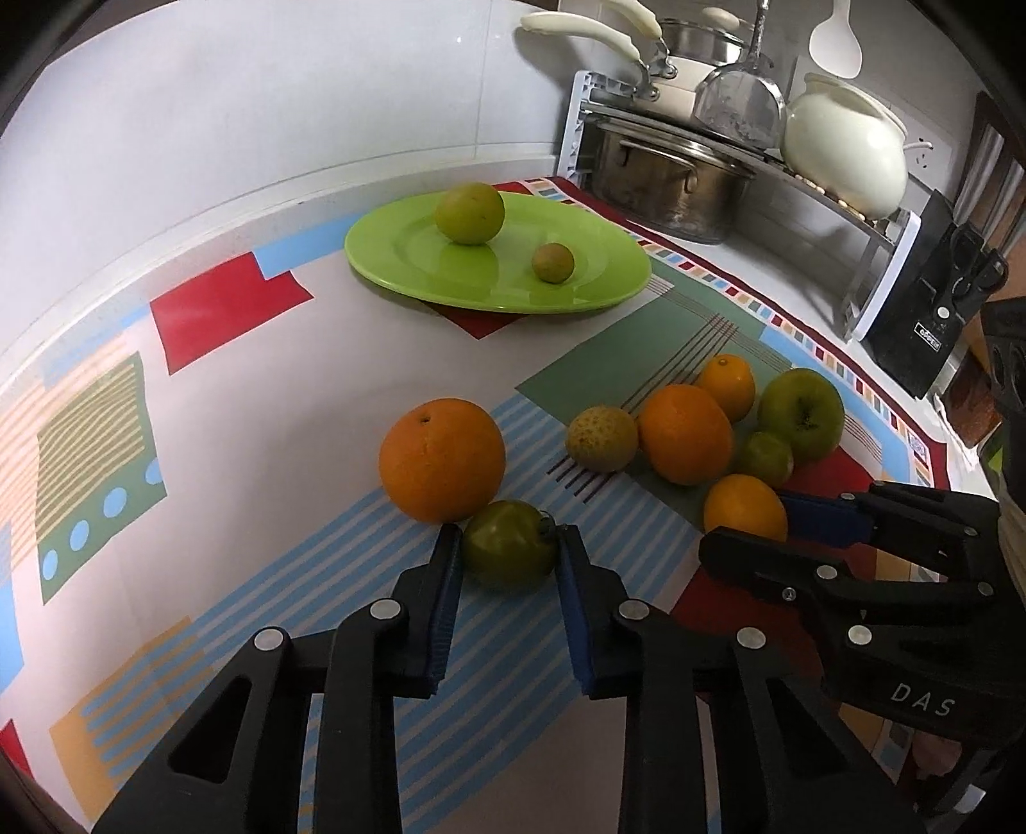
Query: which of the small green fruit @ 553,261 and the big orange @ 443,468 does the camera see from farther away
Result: small green fruit
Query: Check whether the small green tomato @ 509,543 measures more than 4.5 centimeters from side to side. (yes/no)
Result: no
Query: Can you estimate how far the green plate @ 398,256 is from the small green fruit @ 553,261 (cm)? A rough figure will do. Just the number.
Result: 10
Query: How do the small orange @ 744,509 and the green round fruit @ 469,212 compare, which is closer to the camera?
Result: small orange
